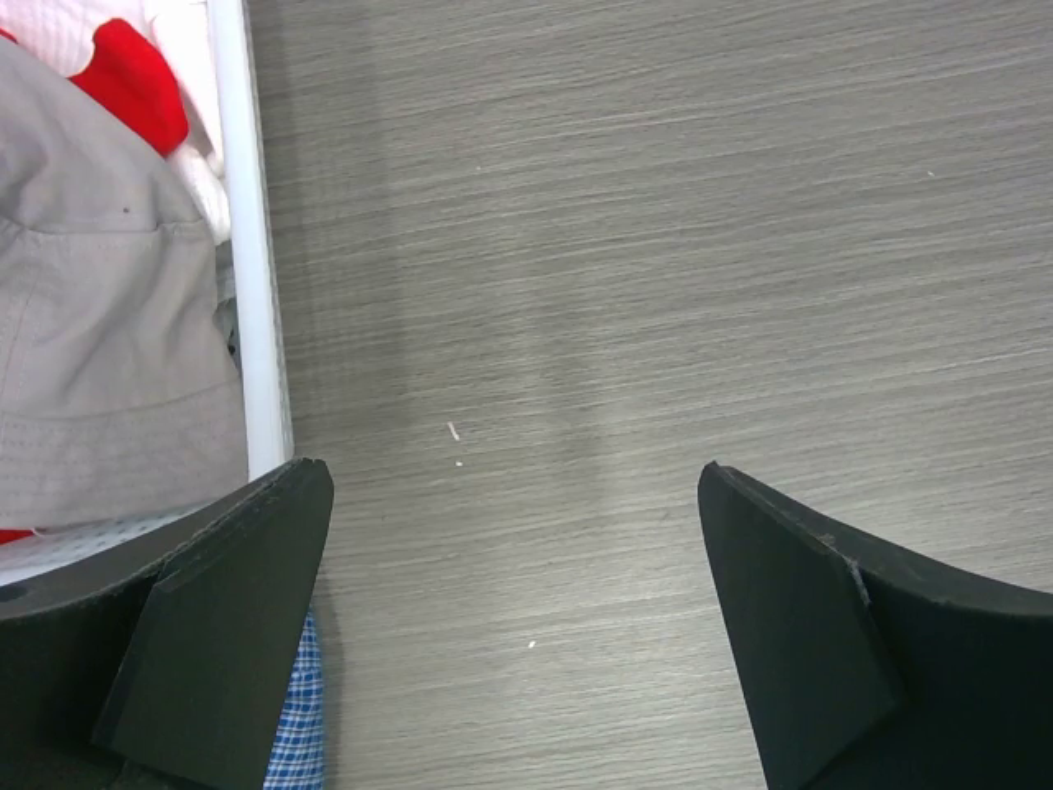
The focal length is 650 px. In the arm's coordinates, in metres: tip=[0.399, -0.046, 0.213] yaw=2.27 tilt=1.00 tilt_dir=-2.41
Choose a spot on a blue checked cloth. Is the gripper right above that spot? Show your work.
Blue checked cloth: pixel (298, 761)
Where the gripper would land: (535, 479)
Offset right in the image ≈ -0.113 m
Offset up in the image ≈ -0.134 m
Image right, in the arm's axes = (cos(yaw), sin(yaw)) = (cos(2.27), sin(2.27)) = (-0.644, 0.765)
Image up, in the arm's axes = (-sin(yaw), cos(yaw)) = (-0.765, -0.644)
Move = offset right · image right + offset up · image up = -0.113 · (-0.644, 0.765) + (-0.134) · (-0.765, -0.644) = (0.175, 0.000) m
Target = tip + move = (0.399, -0.046) + (0.175, 0.000) = (0.574, -0.046) m
Distance to move = √(0.175² + 0.000²) = 0.175 m
Lined up (within 0.02 m)? 0.175 ≥ 0.02, so no
